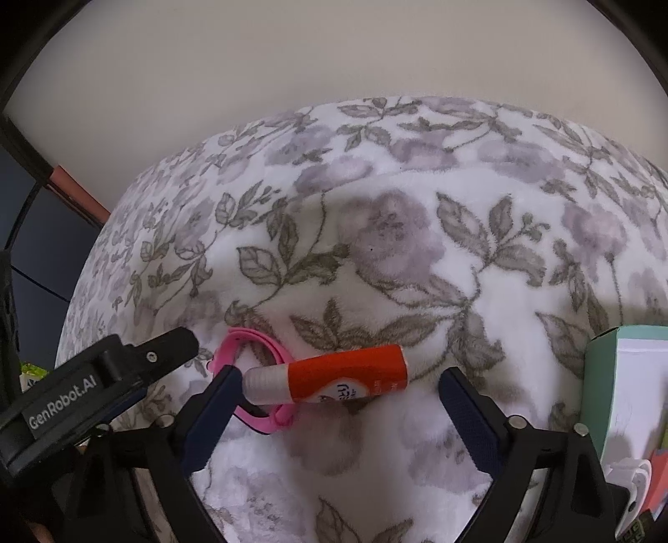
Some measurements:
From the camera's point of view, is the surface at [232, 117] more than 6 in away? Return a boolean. true
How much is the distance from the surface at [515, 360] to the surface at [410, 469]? Around 3 in, point to point.
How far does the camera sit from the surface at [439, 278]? The camera is 5 in from the surface at [439, 278].
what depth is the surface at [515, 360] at Roughly 4 in.
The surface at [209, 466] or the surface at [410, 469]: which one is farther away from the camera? The surface at [209, 466] lies farther out.
